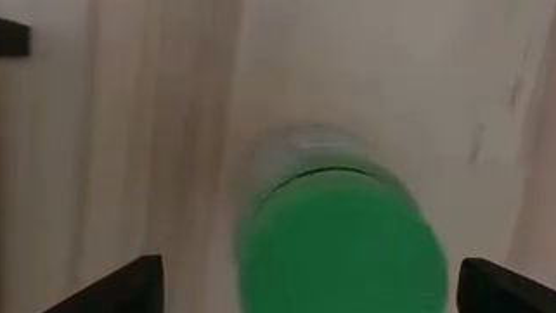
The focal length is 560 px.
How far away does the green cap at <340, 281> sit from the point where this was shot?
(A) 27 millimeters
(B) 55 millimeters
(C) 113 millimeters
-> C
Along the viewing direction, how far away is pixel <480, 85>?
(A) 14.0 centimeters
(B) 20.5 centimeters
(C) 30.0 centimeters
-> B
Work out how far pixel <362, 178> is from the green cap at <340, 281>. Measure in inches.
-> 0.8 inches
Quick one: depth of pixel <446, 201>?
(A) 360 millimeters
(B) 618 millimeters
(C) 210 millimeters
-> C
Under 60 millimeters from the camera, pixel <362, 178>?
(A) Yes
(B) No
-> B
